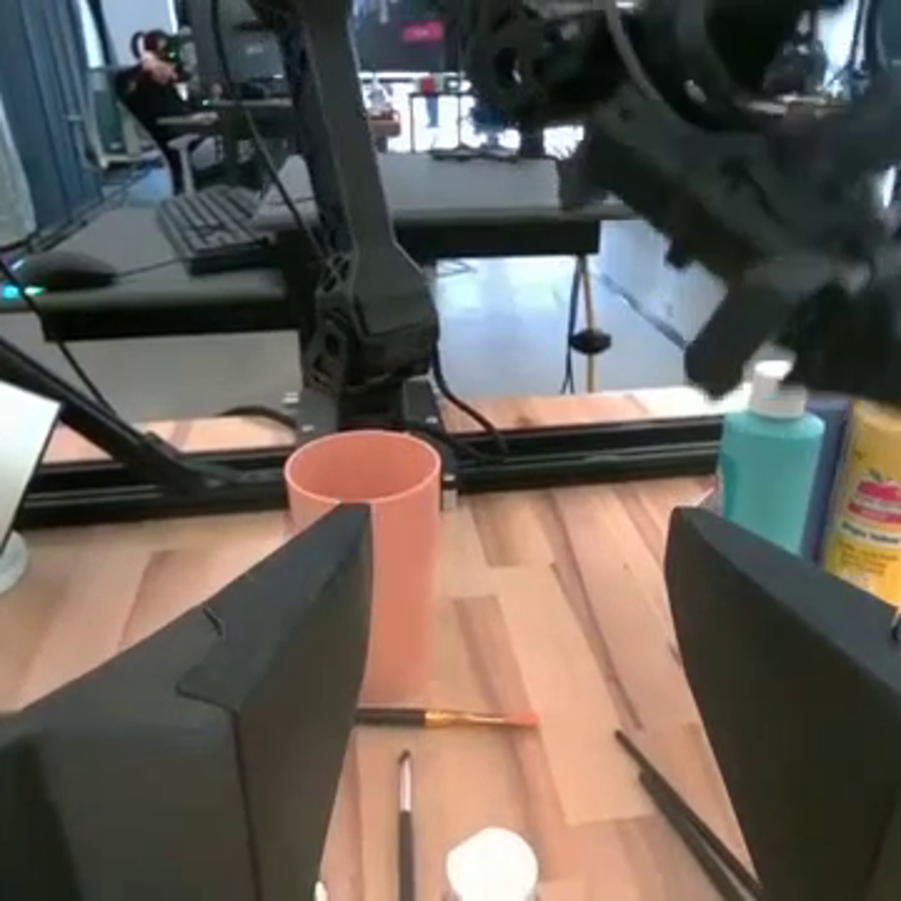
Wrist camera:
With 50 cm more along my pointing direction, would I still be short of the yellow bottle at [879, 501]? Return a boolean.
False
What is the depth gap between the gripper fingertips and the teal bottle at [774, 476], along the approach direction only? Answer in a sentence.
The teal bottle at [774, 476] is 28.5 cm ahead.
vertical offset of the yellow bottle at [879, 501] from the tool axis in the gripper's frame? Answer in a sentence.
The gripper should go 11.8 cm down.
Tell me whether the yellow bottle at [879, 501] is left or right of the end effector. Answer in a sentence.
It's right for the yellow bottle at [879, 501].
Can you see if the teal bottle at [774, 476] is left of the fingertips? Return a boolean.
False
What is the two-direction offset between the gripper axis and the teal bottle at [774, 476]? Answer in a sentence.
Shift 15.0 cm right and 10.0 cm down.
